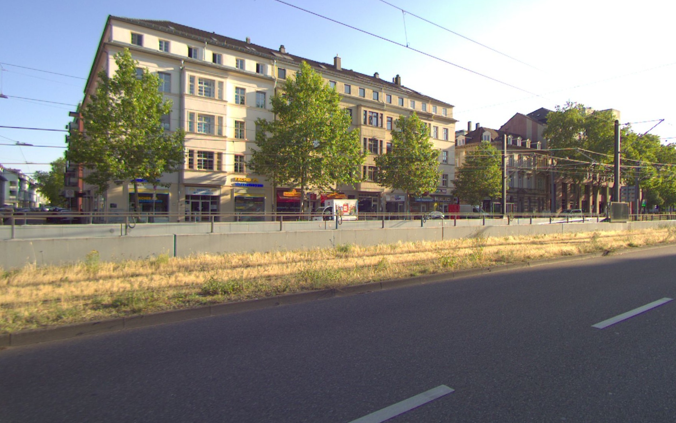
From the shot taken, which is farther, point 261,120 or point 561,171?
point 561,171

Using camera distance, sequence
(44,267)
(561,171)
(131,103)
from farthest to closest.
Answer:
1. (561,171)
2. (131,103)
3. (44,267)

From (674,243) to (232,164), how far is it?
3516 cm

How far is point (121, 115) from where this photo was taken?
2689 cm

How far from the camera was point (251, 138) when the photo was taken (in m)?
41.8

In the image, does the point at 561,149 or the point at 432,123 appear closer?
the point at 432,123

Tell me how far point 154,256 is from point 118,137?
28395 mm

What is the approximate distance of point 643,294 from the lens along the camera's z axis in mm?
6730

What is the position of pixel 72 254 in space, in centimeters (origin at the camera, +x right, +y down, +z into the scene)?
(-553, 87, 826)

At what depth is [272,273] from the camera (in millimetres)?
7680

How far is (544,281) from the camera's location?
300 inches

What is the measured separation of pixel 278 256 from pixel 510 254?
5.89 metres

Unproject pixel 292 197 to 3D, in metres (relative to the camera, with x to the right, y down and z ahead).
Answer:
(-5.17, -1.55, 45.20)

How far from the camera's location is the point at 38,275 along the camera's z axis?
6.98 metres

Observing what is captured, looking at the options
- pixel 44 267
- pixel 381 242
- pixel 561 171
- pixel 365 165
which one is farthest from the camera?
pixel 561 171

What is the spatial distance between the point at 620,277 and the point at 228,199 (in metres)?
36.5

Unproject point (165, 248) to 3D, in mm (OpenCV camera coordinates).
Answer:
(-4063, 846, 9362)

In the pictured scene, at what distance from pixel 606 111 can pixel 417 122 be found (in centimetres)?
4581

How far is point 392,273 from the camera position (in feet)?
24.2

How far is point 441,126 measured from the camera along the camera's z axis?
60.4 m

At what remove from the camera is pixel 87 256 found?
7712mm

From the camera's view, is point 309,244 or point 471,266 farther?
point 309,244

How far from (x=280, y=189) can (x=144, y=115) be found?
56.5 feet
